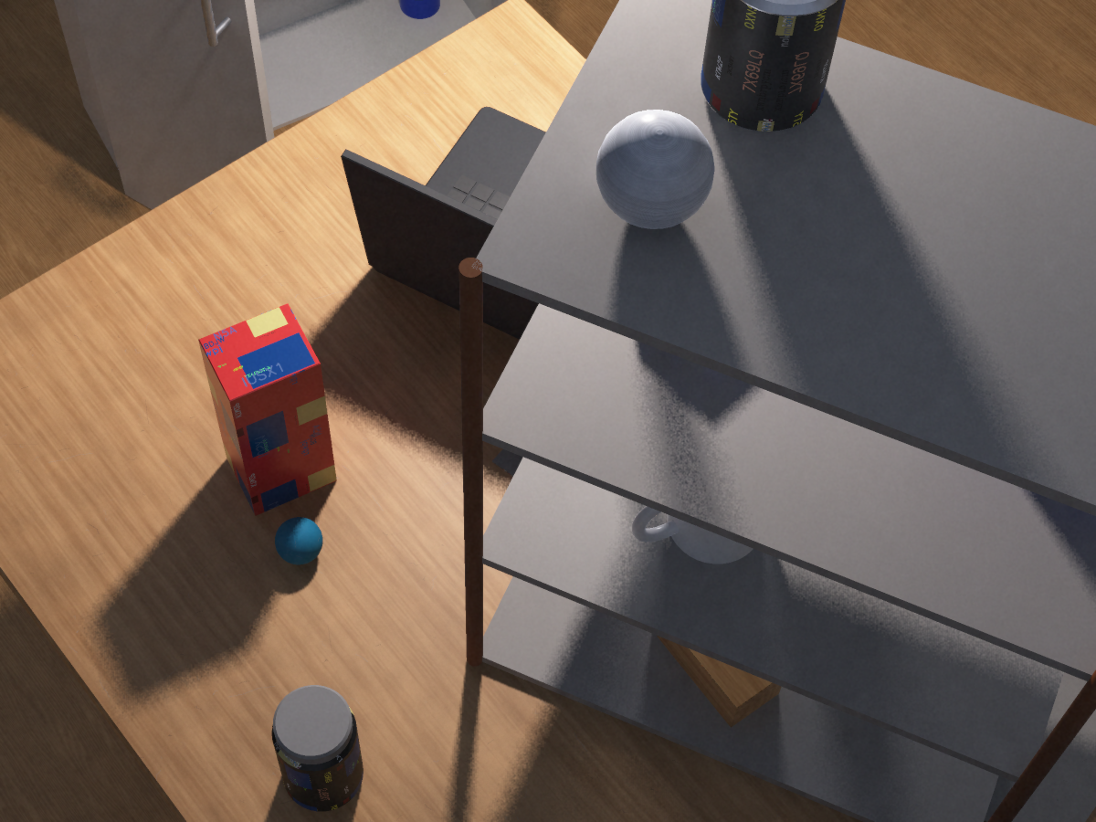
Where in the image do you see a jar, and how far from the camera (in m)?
(318, 748), 1.419 m

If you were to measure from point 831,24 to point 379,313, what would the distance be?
752 millimetres

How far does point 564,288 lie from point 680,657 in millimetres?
554

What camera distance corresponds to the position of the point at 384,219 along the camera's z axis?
1.656 m

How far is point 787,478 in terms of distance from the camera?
1242 millimetres

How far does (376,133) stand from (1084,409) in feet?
3.132

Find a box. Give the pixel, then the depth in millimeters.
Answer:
[270, 407], 1514 millimeters

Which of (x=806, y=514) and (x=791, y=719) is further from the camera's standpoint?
(x=791, y=719)

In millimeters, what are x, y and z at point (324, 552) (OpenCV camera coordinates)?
(-188, 119, 1630)

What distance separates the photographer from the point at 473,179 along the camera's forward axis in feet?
5.944

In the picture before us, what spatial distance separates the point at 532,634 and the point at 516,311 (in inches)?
11.31

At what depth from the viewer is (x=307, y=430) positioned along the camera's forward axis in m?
1.570

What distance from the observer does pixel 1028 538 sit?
1.226m

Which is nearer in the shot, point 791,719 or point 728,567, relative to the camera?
point 728,567

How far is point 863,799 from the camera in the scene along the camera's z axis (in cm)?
152.3

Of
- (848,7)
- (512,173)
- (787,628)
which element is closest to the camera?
(787,628)

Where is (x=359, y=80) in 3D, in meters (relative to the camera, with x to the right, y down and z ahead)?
(-0.271, -0.474, 2.781)

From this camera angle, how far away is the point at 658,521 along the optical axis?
1432mm

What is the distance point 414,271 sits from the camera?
1724mm
